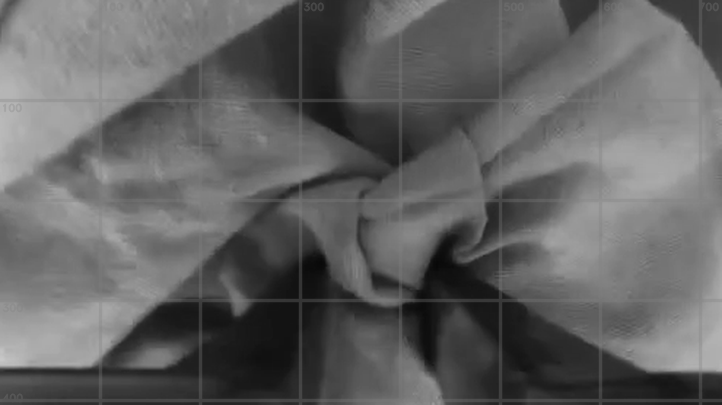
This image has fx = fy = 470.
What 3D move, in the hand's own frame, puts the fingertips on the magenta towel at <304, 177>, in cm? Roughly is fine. left 2, then up 3, then back 1
